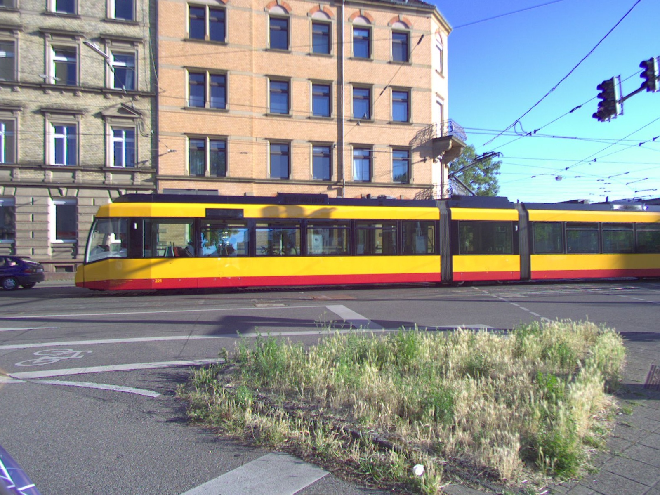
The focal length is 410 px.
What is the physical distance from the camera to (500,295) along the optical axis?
12.8 m

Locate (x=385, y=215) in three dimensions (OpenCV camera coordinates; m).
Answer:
(1.99, -1.14, 14.99)

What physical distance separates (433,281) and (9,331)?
12.6 meters

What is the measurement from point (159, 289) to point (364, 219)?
7.28m

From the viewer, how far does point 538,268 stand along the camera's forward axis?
16563 mm

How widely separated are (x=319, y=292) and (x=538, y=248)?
9123 millimetres

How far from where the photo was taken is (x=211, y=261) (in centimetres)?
1339

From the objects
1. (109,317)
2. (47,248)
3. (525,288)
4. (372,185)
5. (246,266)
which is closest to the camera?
(109,317)

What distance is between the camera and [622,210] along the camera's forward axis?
697 inches

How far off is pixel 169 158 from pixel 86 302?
10670mm

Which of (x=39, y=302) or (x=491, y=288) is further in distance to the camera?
(x=491, y=288)

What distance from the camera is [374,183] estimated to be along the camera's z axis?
23223 mm

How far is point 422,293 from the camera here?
45.0 feet

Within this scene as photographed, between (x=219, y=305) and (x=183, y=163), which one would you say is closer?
(x=219, y=305)

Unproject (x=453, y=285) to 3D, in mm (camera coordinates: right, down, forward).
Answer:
(4900, 1468, 16557)

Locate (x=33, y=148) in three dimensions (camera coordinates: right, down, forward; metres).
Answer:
(-14.12, -4.58, 19.22)

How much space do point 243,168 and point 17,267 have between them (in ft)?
35.0

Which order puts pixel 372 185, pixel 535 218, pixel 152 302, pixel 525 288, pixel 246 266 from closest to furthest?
pixel 152 302
pixel 246 266
pixel 525 288
pixel 535 218
pixel 372 185

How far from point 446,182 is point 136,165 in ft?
59.4

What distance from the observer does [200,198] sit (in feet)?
44.7

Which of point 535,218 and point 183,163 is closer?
point 535,218

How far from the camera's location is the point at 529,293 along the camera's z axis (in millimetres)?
13542

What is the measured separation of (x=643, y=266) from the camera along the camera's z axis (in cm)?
1775
